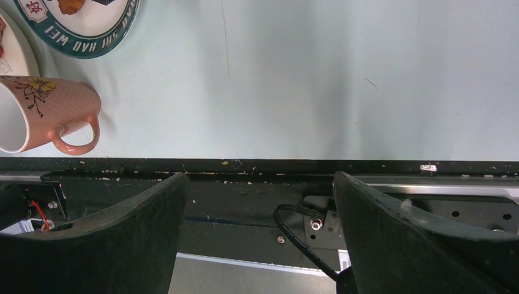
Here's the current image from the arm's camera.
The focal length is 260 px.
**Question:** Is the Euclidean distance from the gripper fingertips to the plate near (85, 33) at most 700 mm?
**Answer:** yes

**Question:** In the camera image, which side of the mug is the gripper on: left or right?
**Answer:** right

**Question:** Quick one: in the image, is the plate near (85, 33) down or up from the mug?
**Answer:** up

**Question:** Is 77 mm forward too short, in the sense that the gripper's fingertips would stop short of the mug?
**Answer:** yes

